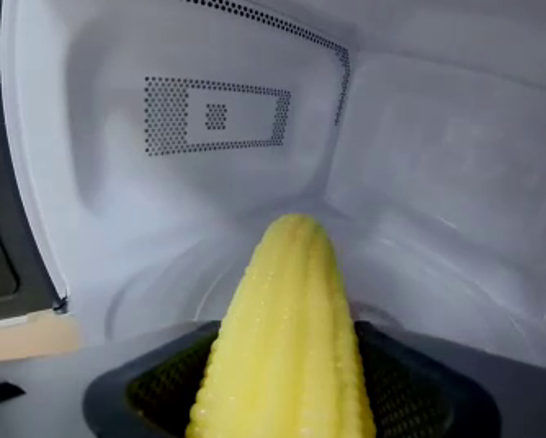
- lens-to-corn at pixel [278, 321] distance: 8 centimetres
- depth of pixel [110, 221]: 14 centimetres
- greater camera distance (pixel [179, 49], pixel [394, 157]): pixel [394, 157]
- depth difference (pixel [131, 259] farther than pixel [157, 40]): 4 centimetres
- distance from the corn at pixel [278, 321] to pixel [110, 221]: 12 centimetres
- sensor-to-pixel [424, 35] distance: 15 centimetres
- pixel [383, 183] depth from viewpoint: 23 centimetres
